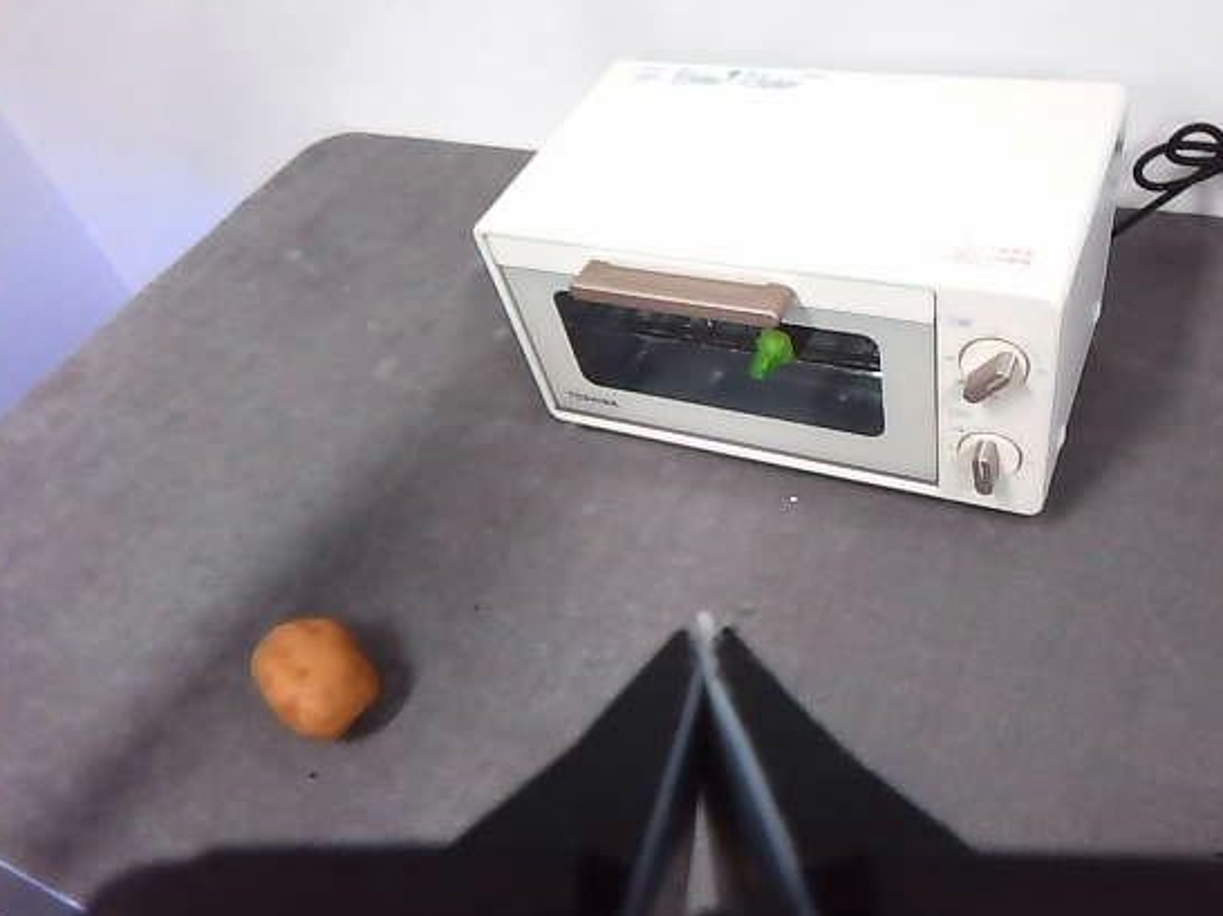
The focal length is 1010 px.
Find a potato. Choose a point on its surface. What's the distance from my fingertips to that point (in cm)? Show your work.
Where the fingertips would meet: at (707, 653), depth ≈ 13.4 cm
Potato: at (316, 673), depth ≈ 61.3 cm
Ahead = object depth − fingertip depth = 61.3 − 13.4 = 47.9 cm
Right of the fingertips ≈ -23.7 cm
Down from the fingertips ≈ 10.4 cm
Total distance = √(ahead² + right² + down²) = √(47.9² + (-23.7)² + 10.4²) = 54.4 cm
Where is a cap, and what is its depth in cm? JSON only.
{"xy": [767, 350], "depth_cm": 62.5}
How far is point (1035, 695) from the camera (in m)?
0.585
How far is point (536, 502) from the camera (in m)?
0.745
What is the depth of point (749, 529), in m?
0.699
